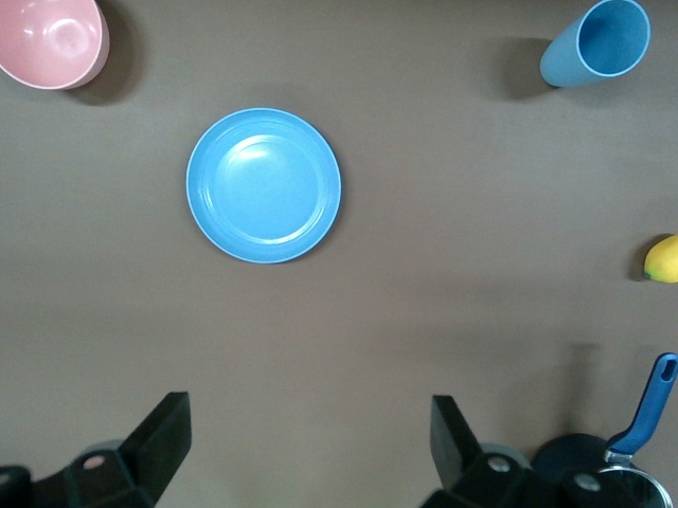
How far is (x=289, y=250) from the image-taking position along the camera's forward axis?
0.552 meters

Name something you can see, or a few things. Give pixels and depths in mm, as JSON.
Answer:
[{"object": "blue plate", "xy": [264, 184], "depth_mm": 544}]

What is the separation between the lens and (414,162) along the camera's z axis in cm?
54.8

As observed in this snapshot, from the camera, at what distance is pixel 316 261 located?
1.868ft

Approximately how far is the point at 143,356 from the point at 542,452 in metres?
0.615

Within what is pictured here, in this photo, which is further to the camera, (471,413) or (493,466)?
(471,413)

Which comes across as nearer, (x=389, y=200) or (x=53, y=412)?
(x=389, y=200)

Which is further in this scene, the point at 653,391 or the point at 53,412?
the point at 53,412

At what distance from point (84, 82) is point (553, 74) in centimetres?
57.4

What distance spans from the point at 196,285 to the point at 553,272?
19.84 inches

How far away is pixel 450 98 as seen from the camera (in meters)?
0.535

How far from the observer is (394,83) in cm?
53.0

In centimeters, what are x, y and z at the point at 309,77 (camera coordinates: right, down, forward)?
(-4.1, -23.0, 52.7)

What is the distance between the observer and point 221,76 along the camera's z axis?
524 millimetres

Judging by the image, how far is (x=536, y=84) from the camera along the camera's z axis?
53.4 centimetres

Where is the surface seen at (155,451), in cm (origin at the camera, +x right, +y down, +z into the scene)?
(-5.6, 5.8, 12.1)

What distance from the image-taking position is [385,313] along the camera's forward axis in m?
0.584

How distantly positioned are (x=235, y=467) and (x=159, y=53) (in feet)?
1.957
